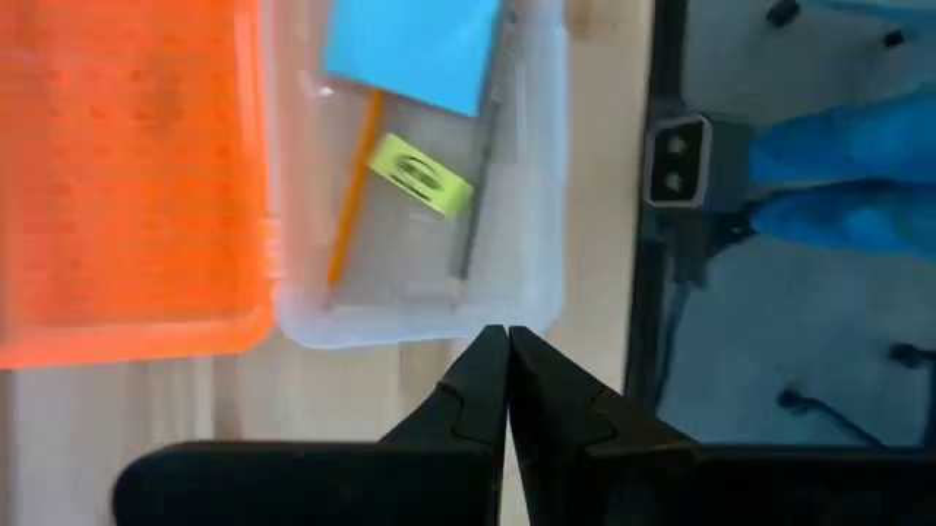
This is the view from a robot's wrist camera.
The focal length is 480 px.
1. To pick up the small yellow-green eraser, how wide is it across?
about 2.0 cm
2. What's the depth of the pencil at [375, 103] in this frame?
about 23.0 cm
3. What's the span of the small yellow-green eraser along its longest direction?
about 5.1 cm
